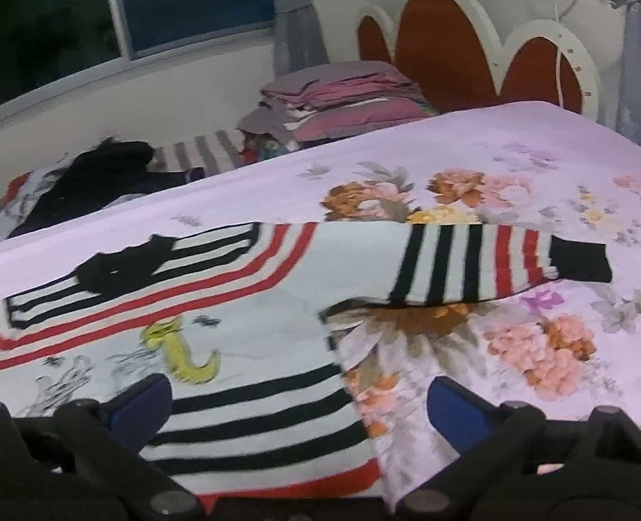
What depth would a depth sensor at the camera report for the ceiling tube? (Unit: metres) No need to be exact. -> not in view
